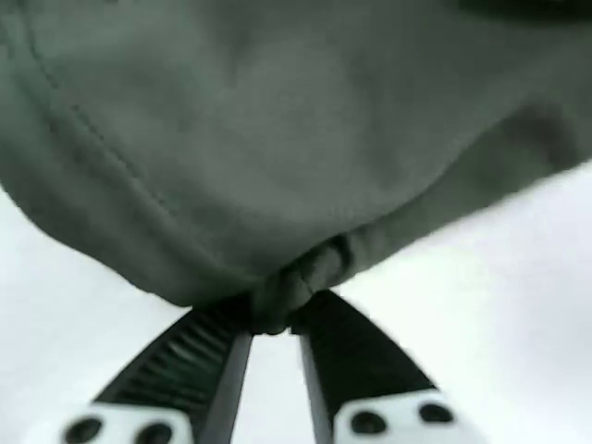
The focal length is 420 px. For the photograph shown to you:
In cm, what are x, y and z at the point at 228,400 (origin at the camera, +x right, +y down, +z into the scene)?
(-1.5, 4.0, 9.4)

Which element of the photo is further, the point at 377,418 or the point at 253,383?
the point at 253,383

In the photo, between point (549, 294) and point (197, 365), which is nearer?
point (197, 365)

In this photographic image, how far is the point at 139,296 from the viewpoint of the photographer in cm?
15.0

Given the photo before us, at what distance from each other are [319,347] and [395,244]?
49 millimetres

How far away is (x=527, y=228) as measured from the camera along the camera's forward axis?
0.135m

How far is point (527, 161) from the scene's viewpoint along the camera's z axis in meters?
0.125

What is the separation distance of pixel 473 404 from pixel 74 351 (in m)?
0.155

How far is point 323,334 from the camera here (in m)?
0.103

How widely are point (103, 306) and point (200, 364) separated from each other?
0.259 ft

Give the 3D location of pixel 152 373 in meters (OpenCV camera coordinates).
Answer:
(-0.030, 0.031, 0.087)

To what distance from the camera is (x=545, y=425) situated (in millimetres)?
166

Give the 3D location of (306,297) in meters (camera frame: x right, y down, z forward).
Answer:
(0.003, 0.022, 0.120)

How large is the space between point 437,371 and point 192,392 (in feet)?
0.353

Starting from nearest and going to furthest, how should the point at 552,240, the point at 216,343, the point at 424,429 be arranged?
the point at 424,429 → the point at 216,343 → the point at 552,240

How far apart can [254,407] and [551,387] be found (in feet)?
0.376

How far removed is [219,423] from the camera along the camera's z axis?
86 millimetres

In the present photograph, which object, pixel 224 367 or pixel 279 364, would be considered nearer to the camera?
pixel 224 367

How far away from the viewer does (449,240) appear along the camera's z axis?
0.451ft

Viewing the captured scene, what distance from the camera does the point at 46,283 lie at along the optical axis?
5.89 inches

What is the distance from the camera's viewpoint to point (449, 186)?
0.420 feet

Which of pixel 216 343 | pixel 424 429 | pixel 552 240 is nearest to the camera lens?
pixel 424 429

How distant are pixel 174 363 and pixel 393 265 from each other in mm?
80
